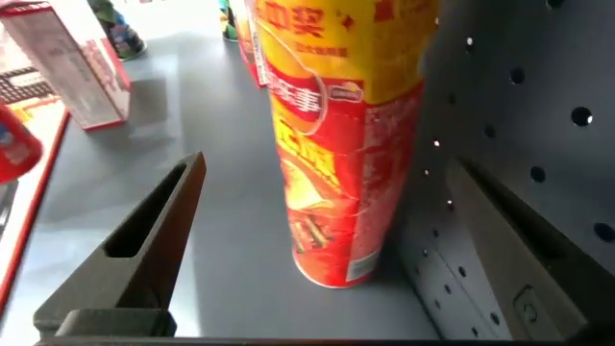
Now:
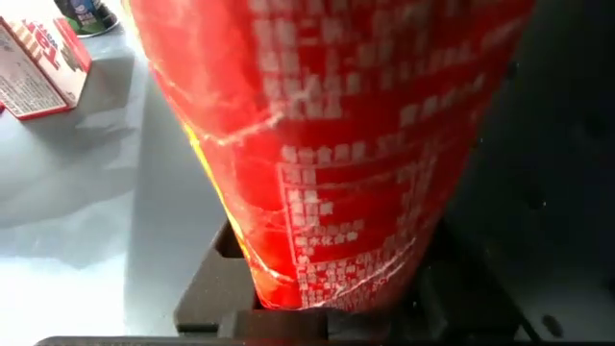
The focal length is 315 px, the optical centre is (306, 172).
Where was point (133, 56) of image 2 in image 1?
[163, 78]
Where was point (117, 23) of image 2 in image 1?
[145, 49]
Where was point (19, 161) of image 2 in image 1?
[90, 163]
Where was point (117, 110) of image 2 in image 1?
[158, 123]
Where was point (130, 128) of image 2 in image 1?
[171, 137]
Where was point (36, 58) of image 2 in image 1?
[103, 85]
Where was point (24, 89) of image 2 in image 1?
[91, 106]
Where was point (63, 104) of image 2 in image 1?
[118, 118]
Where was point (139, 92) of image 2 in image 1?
[174, 109]
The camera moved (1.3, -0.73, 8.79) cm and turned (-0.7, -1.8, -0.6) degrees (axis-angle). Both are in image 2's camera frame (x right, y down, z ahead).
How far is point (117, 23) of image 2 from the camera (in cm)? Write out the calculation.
In image 1: (145, 49)
Lens distortion: small
Without the rotation = (145, 49) rotated by (0.7, 1.8, 0.6) degrees = (158, 45)
Disparity in x = 158 - 117 = 41 px
Pixels from centre = 158 - 306 = -148 px
Depth = (focal length × move right - pixels from centre × move ahead) / disparity = (315 × 1.3 - (-148) × 8.79) / 41 = (409.5 - (-1300.92)) / 41 = 1710.42 / 41 = 41.7 cm
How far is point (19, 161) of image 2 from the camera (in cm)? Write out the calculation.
In image 1: (90, 163)
Lens distortion: small
Without the rotation = (90, 163) rotated by (0.7, 1.8, 0.6) degrees = (104, 157)
Disparity in x = 104 - 19 = 85 px
Pixels from centre = 104 - 306 = -202 px
Depth = (focal length × move right - pixels from centre × move ahead) / disparity = (315 × 1.3 - (-202) × 8.79) / 85 = (409.5 - (-1775.58)) / 85 = 2185.08 / 85 = 25.7 cm
